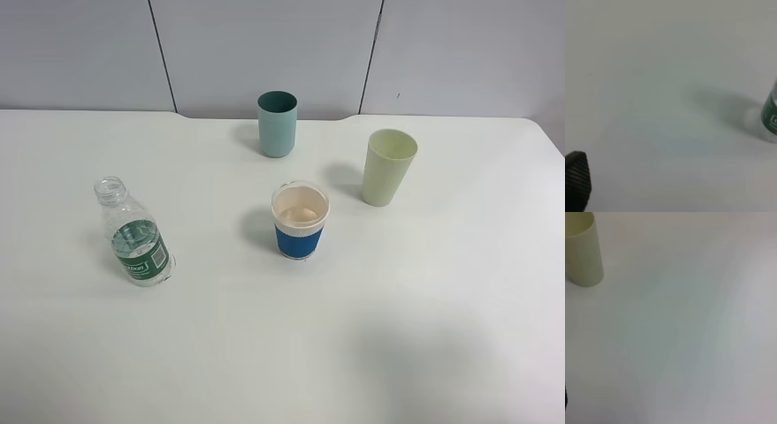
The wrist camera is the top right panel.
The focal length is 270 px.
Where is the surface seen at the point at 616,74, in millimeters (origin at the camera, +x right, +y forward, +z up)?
(-97, 485, 57)

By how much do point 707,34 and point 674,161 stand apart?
290 millimetres

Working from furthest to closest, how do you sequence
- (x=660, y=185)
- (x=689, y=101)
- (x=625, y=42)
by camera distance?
(x=625, y=42) → (x=689, y=101) → (x=660, y=185)

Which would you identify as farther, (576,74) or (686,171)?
(576,74)

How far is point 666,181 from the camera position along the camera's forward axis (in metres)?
0.358

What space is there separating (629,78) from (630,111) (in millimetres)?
73

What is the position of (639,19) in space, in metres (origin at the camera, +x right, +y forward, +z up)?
(-0.067, 0.581, 0.186)

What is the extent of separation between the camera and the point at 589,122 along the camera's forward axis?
1.385 ft

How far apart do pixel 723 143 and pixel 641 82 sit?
7.02 inches

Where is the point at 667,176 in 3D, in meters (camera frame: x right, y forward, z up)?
(-0.004, 0.361, -0.095)

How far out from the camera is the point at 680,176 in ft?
1.184

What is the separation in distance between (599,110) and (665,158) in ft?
0.456

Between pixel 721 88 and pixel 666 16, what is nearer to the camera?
pixel 721 88

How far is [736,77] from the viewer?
47.1 centimetres

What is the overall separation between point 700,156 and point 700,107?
3.49 inches

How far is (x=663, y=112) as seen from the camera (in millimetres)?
428

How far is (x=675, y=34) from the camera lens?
21.55 inches

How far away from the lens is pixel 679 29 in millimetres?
558

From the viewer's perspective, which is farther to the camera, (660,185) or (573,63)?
(573,63)

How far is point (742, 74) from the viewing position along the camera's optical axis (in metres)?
0.476

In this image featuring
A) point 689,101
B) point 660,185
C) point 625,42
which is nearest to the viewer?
point 660,185

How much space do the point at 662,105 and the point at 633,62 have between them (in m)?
0.117

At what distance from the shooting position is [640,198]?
34.5 centimetres
